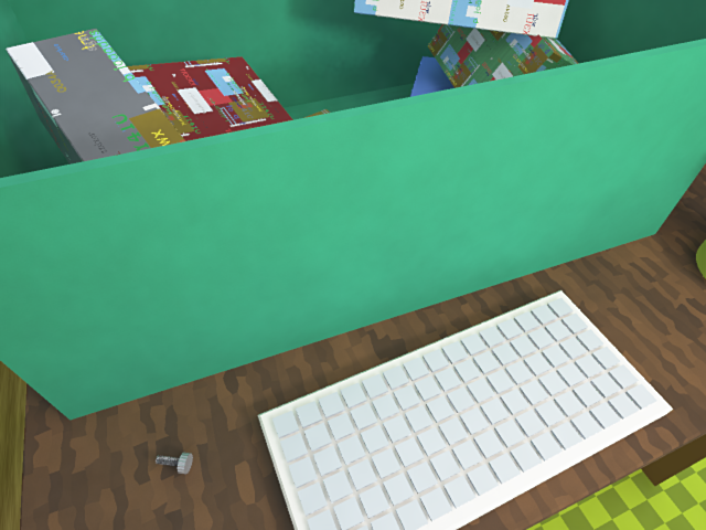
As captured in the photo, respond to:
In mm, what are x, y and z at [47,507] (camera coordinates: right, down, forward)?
(-217, 172, 326)

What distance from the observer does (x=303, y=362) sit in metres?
0.401

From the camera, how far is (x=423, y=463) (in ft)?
1.082

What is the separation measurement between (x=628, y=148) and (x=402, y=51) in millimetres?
401

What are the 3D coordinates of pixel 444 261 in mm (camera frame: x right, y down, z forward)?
(79, -3, 395)

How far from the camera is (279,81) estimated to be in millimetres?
638

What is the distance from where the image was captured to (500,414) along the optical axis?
0.354m

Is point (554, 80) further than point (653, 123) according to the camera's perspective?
No

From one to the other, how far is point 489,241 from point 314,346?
0.180 m

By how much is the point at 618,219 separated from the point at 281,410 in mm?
368

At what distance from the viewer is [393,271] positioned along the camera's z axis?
1.242 feet

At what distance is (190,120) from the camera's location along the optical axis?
444mm

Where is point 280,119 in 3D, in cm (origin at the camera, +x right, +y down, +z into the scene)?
(-7.9, -15.8, 49.9)

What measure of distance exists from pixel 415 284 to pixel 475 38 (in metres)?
0.296

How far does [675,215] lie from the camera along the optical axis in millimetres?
526

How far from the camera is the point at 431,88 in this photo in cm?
56.0

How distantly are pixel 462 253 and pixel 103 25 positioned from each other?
47.5 cm

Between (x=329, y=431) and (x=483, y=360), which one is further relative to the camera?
(x=483, y=360)

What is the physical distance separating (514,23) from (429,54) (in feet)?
0.870

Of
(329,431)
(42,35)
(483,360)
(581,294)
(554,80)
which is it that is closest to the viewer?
(554,80)

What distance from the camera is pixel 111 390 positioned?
1.176 ft

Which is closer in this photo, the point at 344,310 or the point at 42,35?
the point at 344,310

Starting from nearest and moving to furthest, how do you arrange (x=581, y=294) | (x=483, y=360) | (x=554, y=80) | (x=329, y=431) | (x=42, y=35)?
(x=554, y=80), (x=329, y=431), (x=483, y=360), (x=581, y=294), (x=42, y=35)
